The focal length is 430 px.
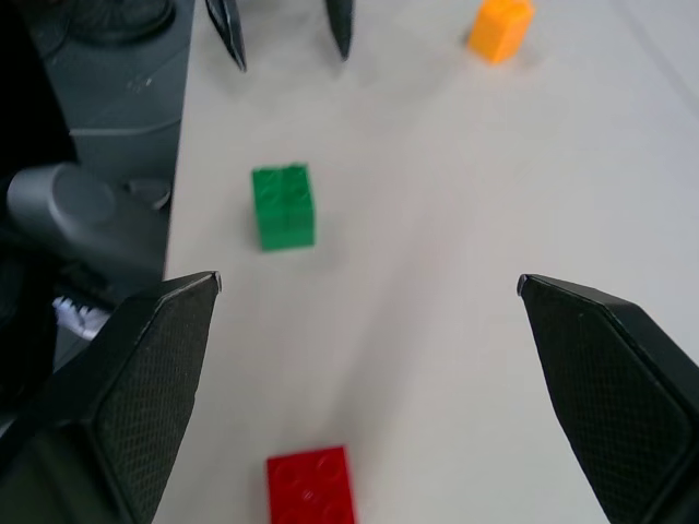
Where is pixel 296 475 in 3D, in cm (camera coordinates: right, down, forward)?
(-1.7, 7.8, 15.6)

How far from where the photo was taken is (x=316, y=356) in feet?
0.693

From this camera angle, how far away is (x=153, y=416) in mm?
66

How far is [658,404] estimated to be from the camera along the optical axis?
5.9 cm

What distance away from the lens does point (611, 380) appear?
0.223 ft

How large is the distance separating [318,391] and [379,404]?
0.029 m

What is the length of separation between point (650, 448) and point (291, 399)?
15.9 centimetres

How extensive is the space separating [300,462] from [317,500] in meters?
0.014

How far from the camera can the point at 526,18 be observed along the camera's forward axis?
322 mm

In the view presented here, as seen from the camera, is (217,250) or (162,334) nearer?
(162,334)

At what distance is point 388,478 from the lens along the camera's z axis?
0.184m

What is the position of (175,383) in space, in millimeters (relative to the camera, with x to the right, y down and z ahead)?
(-29, 21, 75)

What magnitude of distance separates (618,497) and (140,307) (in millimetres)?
81

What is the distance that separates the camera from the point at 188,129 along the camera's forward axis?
0.944ft

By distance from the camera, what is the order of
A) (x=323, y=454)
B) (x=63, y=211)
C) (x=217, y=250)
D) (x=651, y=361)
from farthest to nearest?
(x=63, y=211) → (x=217, y=250) → (x=323, y=454) → (x=651, y=361)

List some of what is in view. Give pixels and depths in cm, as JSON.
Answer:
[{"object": "green cube", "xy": [285, 206], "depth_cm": 21.2}]

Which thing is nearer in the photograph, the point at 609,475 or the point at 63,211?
the point at 609,475

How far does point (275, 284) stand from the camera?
231mm
